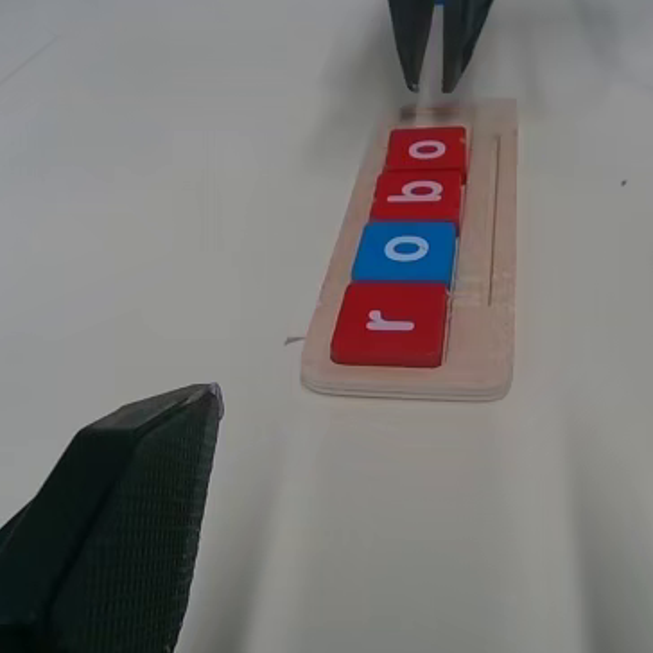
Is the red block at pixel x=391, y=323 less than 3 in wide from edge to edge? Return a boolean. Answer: True
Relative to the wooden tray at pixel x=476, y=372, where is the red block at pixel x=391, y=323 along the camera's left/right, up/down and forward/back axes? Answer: Left: 0.9 in, up: 0.5 in, forward: 0.4 in.
